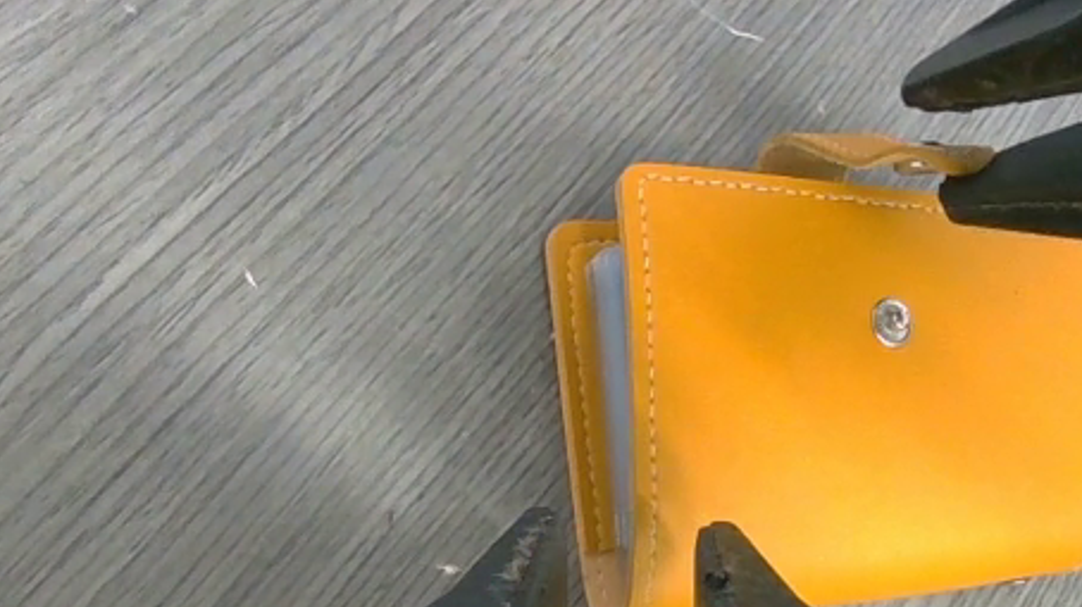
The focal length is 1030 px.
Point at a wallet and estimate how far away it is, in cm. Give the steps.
Location: (835, 355)
Opposite edges: (804, 137), (867, 599)
Size in the image = √((867 − 804)² + (599 − 137)²) = 466 px
True size ≈ 8.3 cm
Depth = focal length × true size / size in the image = 1030 × 8.3 / 466 = 18.3 cm
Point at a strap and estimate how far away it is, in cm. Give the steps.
Location: (809, 153)
Opposite edges: (759, 157), (992, 157)
Size in the image = 992 − 759 = 233 px
True size ≈ 4.3 cm
Depth = focal length × true size / size in the image = 1030 × 4.3 / 233 = 19.0 cm
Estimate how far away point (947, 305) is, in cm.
18.7
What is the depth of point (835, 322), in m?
0.18
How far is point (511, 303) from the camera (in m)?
0.18
